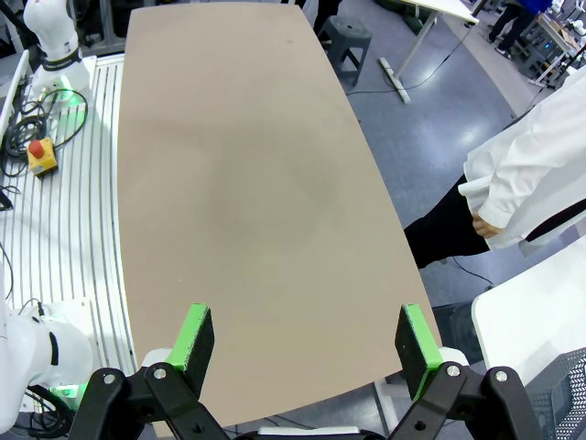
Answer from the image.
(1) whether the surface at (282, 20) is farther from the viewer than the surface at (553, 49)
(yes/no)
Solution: No
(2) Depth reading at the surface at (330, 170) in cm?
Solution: About 75 cm
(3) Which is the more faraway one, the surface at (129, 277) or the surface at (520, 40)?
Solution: The surface at (520, 40)
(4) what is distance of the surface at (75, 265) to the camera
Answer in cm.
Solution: About 65 cm
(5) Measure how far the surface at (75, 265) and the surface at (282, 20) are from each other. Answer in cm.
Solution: About 96 cm
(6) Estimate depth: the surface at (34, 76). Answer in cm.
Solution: About 70 cm
